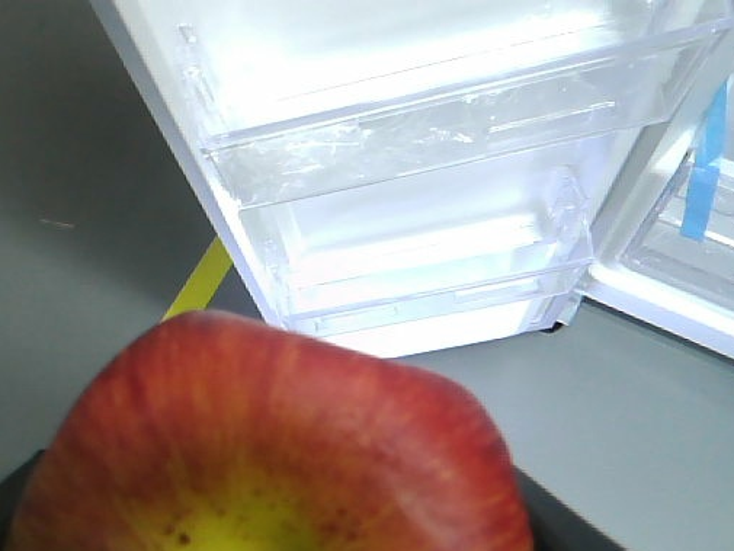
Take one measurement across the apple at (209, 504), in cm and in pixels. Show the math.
Physical size ≈ 6.4 cm
Edges: (19, 504), (521, 504)
Size in pixels = 521 − 19 = 502 px
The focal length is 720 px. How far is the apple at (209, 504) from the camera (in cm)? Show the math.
Depth = focal length × physical size ÷ size in pixels = 720 × 6.4 ÷ 502 = 9.2 cm
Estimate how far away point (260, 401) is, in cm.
8.8
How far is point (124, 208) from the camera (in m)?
1.338
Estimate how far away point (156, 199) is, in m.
1.333
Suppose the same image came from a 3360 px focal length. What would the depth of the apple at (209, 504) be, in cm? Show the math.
Depth = focal length × physical size ÷ size in pixels = 3360 × 6.4 ÷ 502 = 42.8 cm
